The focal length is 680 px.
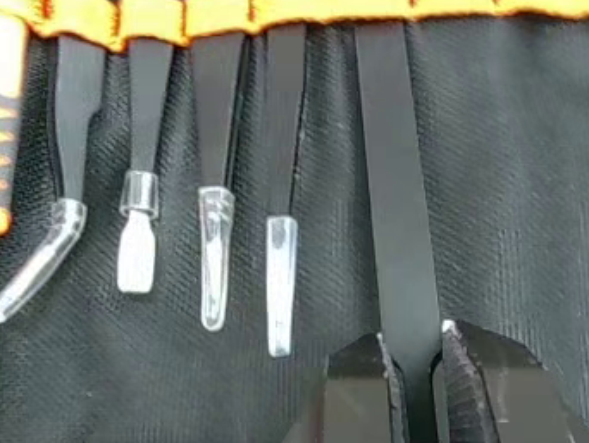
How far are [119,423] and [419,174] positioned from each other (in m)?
0.07

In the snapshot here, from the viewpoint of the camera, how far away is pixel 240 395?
0.370ft

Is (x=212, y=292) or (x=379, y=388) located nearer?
(x=379, y=388)

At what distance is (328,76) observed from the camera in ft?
0.44

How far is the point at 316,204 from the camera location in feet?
0.41

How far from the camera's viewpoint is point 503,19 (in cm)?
13.6

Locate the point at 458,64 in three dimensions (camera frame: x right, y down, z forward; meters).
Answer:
(0.032, -0.030, 0.133)

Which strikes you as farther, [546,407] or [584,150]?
[584,150]

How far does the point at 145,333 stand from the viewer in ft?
0.39

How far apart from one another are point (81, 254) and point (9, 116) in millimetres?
26

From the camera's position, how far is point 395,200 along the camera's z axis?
11.8 centimetres

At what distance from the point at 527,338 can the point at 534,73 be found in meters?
0.05

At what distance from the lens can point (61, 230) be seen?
0.407 feet

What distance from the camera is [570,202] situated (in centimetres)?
12.1

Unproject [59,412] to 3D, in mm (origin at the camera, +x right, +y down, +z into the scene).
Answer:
(-40, 32, 116)

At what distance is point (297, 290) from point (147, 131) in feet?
0.14

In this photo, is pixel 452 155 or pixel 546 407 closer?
pixel 546 407

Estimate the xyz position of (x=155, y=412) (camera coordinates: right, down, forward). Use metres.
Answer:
(-0.023, 0.032, 0.114)

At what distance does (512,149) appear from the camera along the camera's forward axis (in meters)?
0.13

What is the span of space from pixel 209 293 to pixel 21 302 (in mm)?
32
